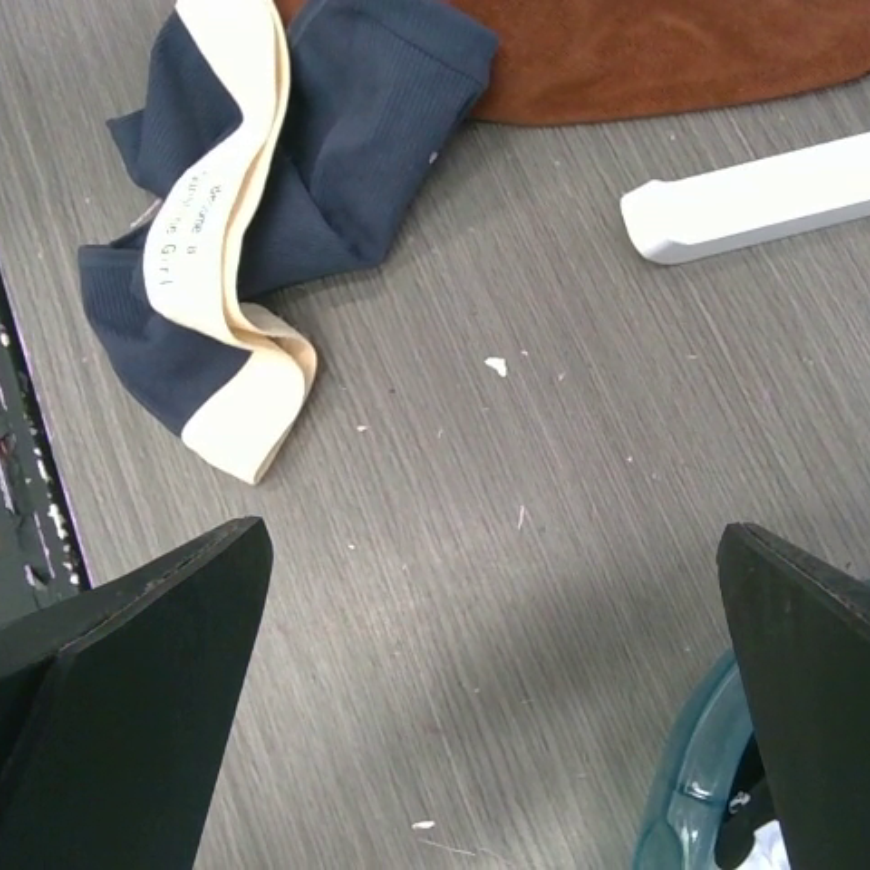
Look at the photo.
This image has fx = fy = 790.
**Question:** To keep the part of the rust cloth at (600, 58) in view, which half of the photo should you cover, the left or right?
**Answer:** Left.

**Question:** Starting from the middle of the photo, should the arm slide left or right to touch the rust cloth at (600, 58)?
**Answer:** Right.

